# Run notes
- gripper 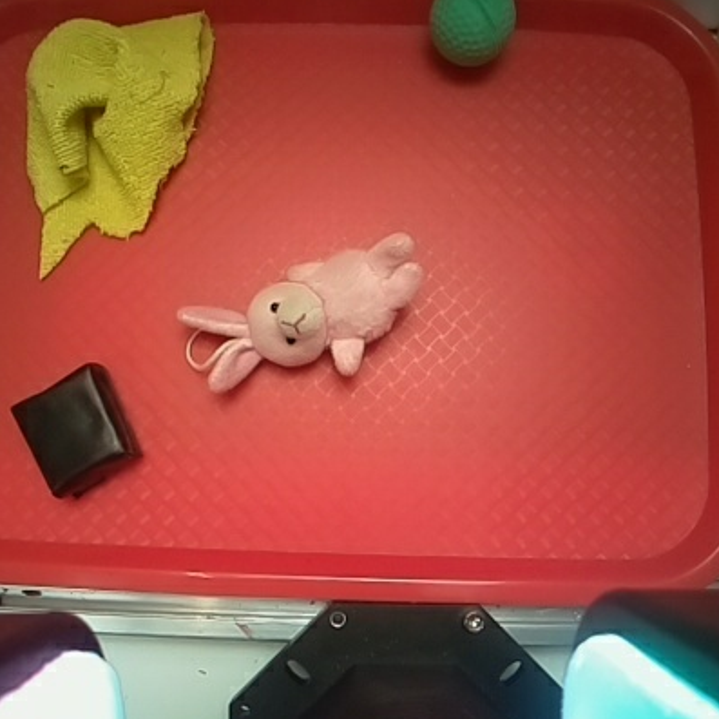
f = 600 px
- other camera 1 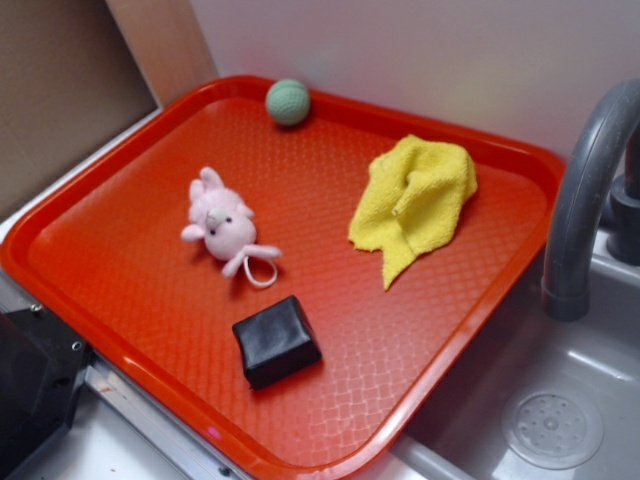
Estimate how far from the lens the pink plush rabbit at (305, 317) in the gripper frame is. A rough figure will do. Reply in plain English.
Looking through the camera, the pink plush rabbit at (305, 317) in the gripper frame is about 246mm away.
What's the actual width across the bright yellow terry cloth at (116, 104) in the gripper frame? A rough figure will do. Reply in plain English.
To grasp the bright yellow terry cloth at (116, 104) in the gripper frame, the gripper must open about 80mm.
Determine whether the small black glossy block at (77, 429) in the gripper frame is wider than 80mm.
no
